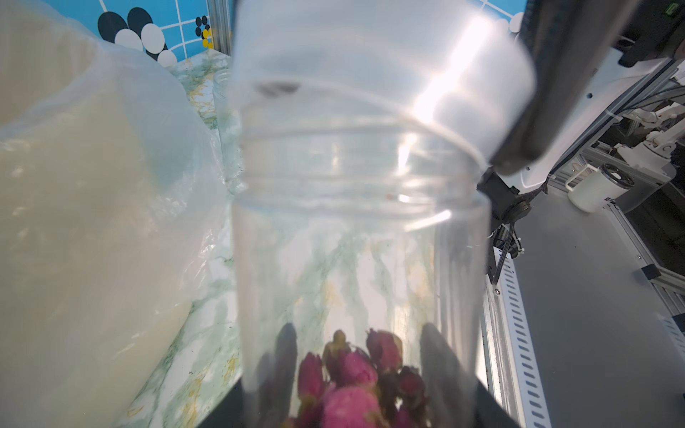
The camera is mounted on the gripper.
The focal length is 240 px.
The spot at pixel (610, 340) — depth?
44.4 cm
The spot at pixel (492, 340) — depth?
37.9 cm
The spot at pixel (440, 365) — depth?
7.2 cm
The spot at pixel (590, 395) — depth?
36.8 cm
The spot at pixel (220, 27) — depth?
67.7 cm
The spot at pixel (393, 275) — depth?
11.2 cm
Camera distance of the spot at pixel (163, 396)?
23.8 cm
